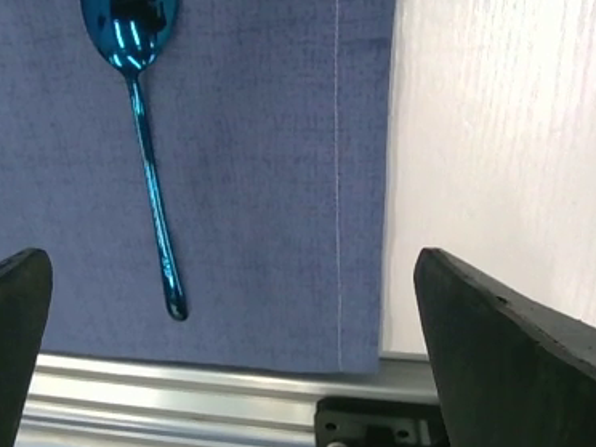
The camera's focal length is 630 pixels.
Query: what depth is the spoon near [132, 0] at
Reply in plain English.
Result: From the viewpoint of this photo, the spoon near [132, 0] is 228 mm away.
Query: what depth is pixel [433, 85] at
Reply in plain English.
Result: From the viewpoint of this photo, pixel [433, 85] is 248 mm away.
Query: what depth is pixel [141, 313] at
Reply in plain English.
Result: From the viewpoint of this photo, pixel [141, 313] is 347 mm away.
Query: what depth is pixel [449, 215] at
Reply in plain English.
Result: From the viewpoint of this photo, pixel [449, 215] is 286 mm away.
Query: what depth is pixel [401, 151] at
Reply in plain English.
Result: From the viewpoint of this photo, pixel [401, 151] is 268 mm away.
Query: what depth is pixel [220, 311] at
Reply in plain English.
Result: From the viewpoint of this photo, pixel [220, 311] is 338 mm away.
